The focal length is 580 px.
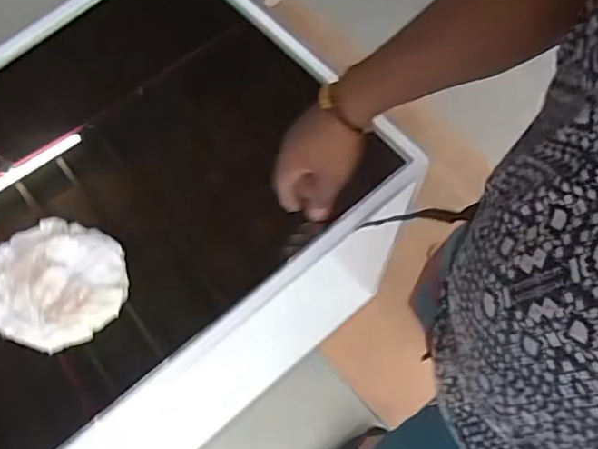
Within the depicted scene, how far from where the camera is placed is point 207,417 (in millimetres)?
1247

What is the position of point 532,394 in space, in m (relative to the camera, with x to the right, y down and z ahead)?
(0.142, 0.105, 0.358)

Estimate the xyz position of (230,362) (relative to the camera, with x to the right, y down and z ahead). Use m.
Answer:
(-0.158, 0.313, 1.276)

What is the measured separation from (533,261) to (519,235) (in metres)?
0.023

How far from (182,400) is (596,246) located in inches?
43.40

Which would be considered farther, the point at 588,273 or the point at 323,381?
the point at 323,381

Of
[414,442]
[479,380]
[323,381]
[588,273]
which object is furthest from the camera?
[323,381]

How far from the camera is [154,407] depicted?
4.039 ft

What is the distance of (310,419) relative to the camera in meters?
1.265

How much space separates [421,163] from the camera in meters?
0.817

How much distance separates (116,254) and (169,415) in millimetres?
614

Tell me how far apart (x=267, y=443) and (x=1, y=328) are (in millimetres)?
708

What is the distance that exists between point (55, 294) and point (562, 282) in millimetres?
625

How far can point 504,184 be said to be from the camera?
39.7 centimetres

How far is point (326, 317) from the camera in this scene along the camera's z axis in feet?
4.297

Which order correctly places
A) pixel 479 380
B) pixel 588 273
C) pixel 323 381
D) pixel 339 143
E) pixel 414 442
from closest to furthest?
pixel 588 273 → pixel 479 380 → pixel 339 143 → pixel 414 442 → pixel 323 381

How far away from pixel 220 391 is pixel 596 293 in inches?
42.51

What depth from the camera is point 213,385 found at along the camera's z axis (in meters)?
1.264

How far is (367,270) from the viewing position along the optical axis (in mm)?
1299

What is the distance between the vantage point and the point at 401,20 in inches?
78.76

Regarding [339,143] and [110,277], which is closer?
[339,143]

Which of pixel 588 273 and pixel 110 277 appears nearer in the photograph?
pixel 588 273

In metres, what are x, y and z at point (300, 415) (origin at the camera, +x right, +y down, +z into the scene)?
(0.002, 0.431, 1.268)
